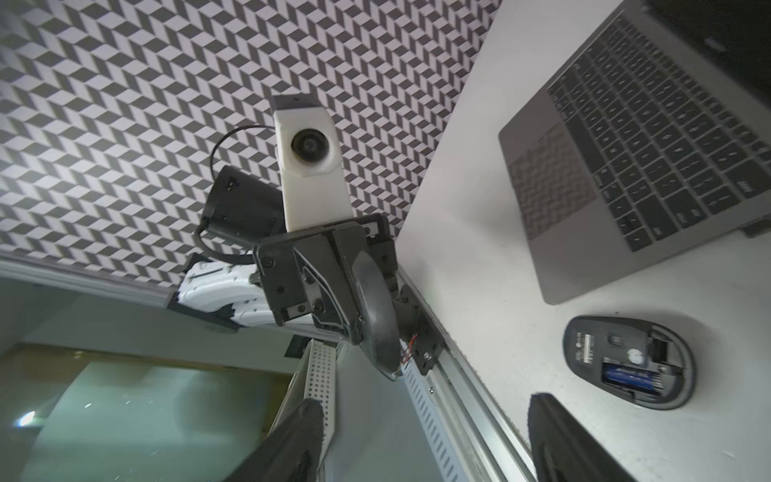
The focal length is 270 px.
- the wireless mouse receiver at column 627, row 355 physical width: 6 centimetres
